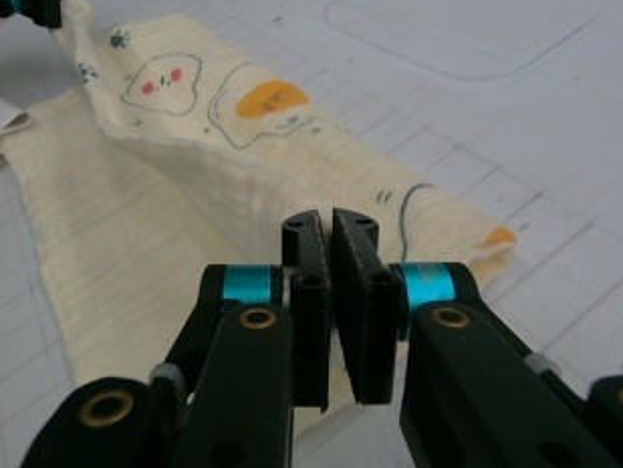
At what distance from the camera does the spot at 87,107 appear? 11.3 inches
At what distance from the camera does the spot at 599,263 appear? 5.9 inches
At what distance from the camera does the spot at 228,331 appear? 2.5 inches
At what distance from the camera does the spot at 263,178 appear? 6.2 inches
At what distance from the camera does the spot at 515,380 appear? 2.2 inches
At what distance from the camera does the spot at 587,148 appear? 7.0 inches
